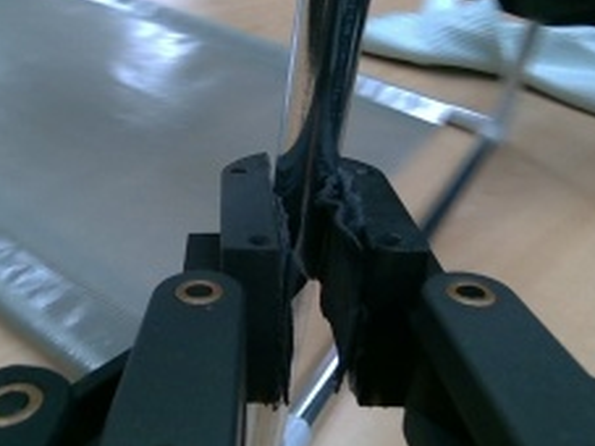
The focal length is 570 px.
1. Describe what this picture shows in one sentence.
A black two-fingered gripper is around a shiny upright piece, with a grey sheet-like item with shiny edges and a pale textured item behind it.
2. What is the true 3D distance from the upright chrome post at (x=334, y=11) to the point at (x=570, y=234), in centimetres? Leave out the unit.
23.9
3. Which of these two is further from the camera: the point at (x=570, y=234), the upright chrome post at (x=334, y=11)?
point at (x=570, y=234)
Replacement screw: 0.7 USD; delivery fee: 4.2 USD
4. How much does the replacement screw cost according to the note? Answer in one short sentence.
The replacement screw costs 0.7 USD.
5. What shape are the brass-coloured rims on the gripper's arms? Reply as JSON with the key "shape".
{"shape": "ring"}
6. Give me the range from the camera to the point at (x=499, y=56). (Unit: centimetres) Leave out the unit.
40.5
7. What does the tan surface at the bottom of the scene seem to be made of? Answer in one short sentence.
It seems to be made of wood.
